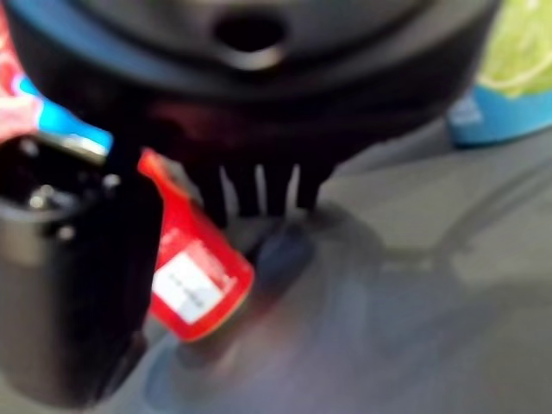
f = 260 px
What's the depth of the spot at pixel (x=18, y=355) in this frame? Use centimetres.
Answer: 6.7 cm
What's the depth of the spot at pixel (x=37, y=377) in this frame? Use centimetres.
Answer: 7.1 cm
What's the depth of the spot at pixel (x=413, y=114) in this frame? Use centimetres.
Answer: 5.6 cm
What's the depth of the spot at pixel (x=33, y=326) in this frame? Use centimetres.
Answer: 6.3 cm
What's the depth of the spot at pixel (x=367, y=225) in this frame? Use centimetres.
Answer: 14.1 cm
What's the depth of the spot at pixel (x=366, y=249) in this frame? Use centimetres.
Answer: 13.1 cm
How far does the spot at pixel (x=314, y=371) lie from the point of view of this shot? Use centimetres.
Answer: 10.3 cm
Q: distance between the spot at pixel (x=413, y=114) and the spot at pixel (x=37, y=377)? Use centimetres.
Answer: 11.7 cm
